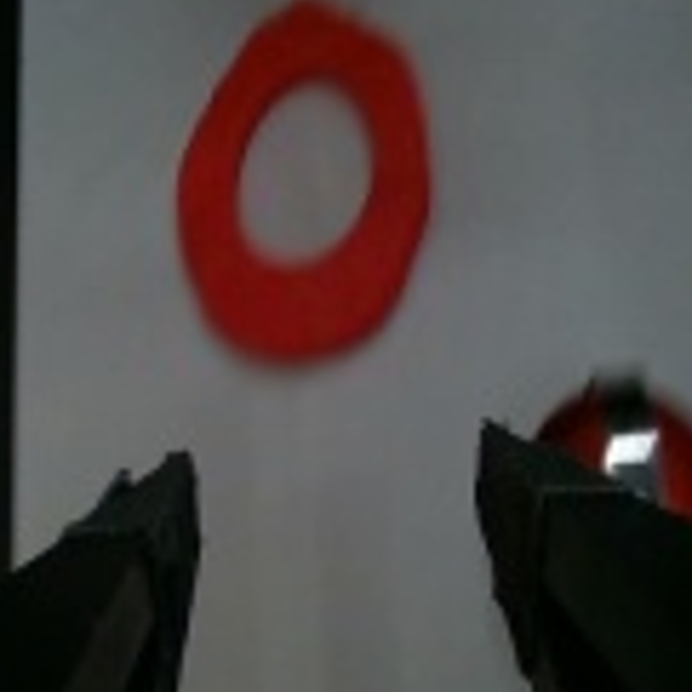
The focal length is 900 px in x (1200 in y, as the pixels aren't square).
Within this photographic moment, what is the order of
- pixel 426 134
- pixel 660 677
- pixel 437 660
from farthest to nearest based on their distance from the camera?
1. pixel 426 134
2. pixel 437 660
3. pixel 660 677

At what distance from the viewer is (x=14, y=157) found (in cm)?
40.6

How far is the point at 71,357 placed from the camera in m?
0.368

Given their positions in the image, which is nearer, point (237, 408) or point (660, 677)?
point (660, 677)

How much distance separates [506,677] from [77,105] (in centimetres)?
26.4

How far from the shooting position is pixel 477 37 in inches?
14.32

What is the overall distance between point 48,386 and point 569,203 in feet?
0.700

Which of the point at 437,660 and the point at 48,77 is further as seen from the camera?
the point at 48,77

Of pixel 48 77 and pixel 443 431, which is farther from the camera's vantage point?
pixel 48 77

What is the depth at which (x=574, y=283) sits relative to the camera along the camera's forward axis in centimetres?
32.5

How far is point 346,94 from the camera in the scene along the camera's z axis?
0.368m

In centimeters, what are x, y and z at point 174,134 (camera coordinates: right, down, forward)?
(-7.4, -6.8, 38.6)

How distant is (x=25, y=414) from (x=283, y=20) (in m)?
0.165

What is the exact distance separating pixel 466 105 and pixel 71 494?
19.3 cm

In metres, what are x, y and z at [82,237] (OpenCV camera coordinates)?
(-0.114, -0.035, 0.383)

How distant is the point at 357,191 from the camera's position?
1.163 feet

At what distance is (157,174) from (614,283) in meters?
0.190

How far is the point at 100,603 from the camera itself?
94mm

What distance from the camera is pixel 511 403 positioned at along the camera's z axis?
31.8 centimetres

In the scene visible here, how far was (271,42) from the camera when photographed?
0.383 meters

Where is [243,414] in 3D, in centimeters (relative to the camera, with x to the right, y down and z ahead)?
(-4.0, 2.0, 34.1)

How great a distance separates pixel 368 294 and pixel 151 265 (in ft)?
0.317

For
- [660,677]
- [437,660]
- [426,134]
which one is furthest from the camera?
[426,134]
